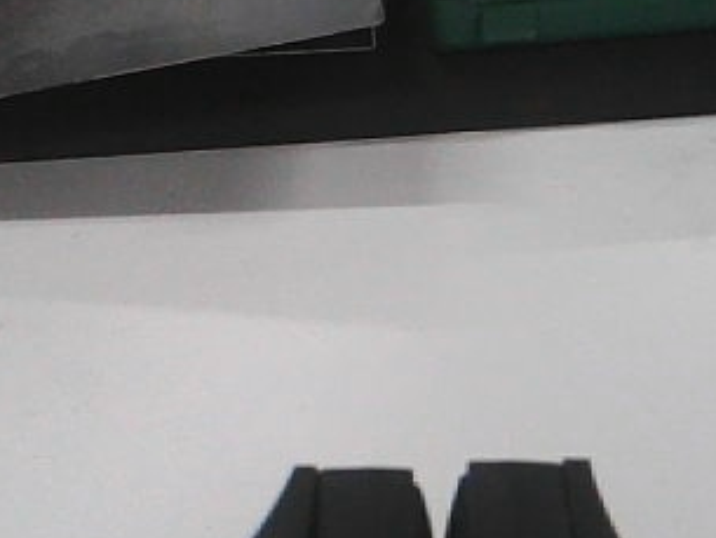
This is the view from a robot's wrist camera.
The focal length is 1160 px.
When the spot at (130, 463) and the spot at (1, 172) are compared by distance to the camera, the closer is the spot at (130, 463).
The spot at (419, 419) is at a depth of 46.4 cm.
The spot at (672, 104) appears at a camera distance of 70.8 cm.
